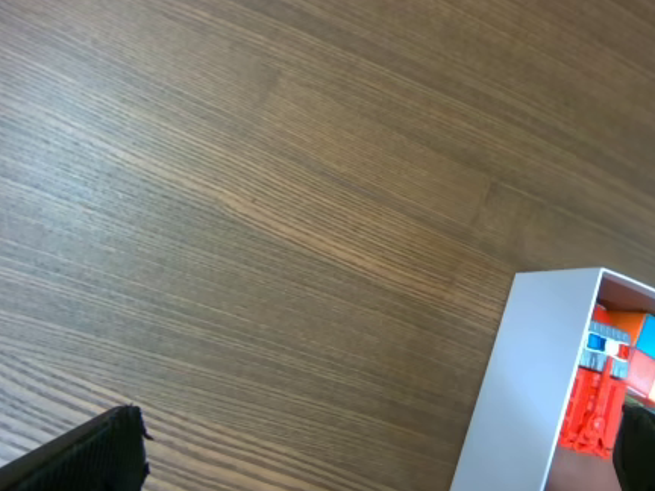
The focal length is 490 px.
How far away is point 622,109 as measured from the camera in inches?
14.50

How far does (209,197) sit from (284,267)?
0.205 ft

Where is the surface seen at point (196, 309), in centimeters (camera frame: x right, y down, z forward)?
(-7.8, 3.9, 30.6)

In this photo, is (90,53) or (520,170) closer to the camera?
(90,53)

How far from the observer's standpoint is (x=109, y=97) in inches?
12.25

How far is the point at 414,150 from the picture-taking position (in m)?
0.338

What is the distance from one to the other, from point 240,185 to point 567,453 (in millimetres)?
295

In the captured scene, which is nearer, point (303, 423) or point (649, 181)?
point (303, 423)

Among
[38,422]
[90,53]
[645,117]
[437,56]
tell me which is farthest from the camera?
[645,117]

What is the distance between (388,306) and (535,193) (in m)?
0.140

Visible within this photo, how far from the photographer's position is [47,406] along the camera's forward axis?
290 mm

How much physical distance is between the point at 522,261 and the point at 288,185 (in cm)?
17.3

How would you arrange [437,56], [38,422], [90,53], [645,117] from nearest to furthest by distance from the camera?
[38,422] → [90,53] → [437,56] → [645,117]

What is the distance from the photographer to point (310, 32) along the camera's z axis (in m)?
0.335

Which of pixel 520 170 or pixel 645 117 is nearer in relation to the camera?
pixel 520 170

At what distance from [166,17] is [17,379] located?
0.230 m

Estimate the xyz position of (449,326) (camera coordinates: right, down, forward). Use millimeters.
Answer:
(84, 55, 329)

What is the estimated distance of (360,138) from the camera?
333 mm

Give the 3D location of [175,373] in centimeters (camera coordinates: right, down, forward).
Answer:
(-8.9, 7.6, 30.1)

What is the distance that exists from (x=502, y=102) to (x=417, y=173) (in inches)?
3.47

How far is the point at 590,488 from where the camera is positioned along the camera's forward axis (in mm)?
333

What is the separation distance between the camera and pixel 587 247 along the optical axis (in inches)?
13.83

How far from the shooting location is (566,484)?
331 millimetres
